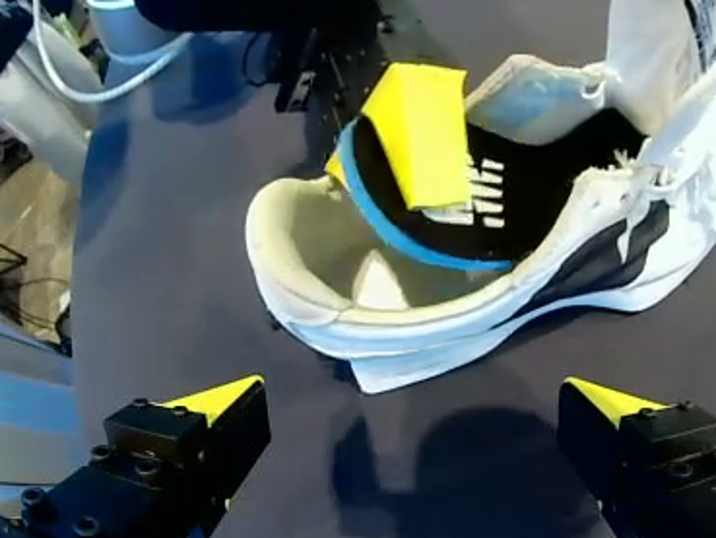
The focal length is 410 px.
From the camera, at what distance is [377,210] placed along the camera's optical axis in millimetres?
122

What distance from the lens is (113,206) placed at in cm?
32.3

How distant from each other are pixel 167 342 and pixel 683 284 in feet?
1.091

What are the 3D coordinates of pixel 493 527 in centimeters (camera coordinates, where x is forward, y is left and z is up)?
(17.4, -6.5, -13.7)

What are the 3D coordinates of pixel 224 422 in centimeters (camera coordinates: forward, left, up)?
(8.5, 3.1, -3.5)

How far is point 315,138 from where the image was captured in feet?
0.928

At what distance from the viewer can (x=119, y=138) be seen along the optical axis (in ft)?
1.173

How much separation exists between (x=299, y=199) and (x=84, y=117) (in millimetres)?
1742

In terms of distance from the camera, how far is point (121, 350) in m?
0.270

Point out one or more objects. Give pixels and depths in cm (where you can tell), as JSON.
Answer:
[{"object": "insole", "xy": [439, 216]}, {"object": "shoe", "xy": [348, 315], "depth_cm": 13.3}]

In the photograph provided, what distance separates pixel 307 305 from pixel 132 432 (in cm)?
7.0

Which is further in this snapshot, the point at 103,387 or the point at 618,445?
the point at 103,387

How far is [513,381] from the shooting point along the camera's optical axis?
7.76 inches

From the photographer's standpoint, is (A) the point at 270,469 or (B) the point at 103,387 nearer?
(A) the point at 270,469

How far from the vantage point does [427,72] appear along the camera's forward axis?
0.344 feet

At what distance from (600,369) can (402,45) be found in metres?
0.185

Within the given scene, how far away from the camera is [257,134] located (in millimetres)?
300

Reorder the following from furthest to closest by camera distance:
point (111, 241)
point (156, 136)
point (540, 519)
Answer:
point (156, 136)
point (111, 241)
point (540, 519)
